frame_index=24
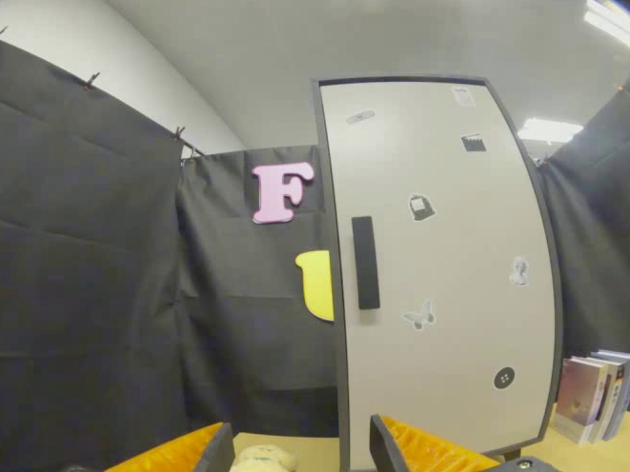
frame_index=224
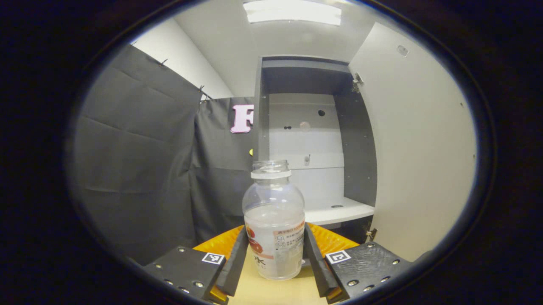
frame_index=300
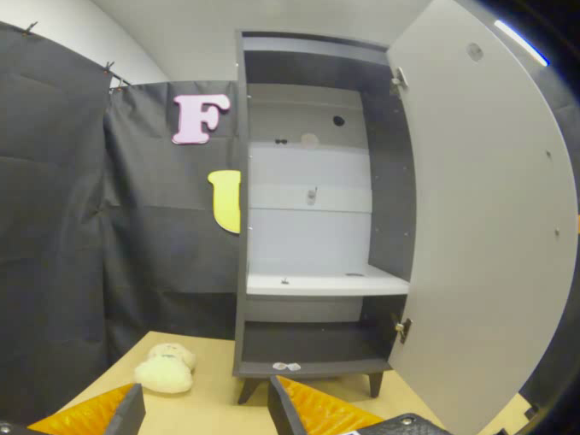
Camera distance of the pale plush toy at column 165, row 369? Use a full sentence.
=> The pale plush toy at column 165, row 369 is at a depth of 56.8 cm.
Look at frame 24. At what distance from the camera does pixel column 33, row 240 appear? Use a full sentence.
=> The distance between the lens and pixel column 33, row 240 is 64.4 cm.
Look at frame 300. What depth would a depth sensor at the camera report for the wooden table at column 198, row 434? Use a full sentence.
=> From the lens, the wooden table at column 198, row 434 is about 41.4 cm away.
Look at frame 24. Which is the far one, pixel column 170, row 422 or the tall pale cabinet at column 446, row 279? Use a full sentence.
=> Ranking pixel column 170, row 422 and the tall pale cabinet at column 446, row 279 by depth, the farther comes out as pixel column 170, row 422.
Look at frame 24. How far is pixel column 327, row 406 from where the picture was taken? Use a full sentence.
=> From where the picture was taken, pixel column 327, row 406 is about 111.4 cm away.
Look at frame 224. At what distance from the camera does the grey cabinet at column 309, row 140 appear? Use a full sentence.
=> The grey cabinet at column 309, row 140 has a depth from the camera of 70.3 cm.
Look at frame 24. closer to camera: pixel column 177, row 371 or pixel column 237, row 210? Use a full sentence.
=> Of pixel column 177, row 371 and pixel column 237, row 210, the one in front from the camera's view is pixel column 177, row 371.
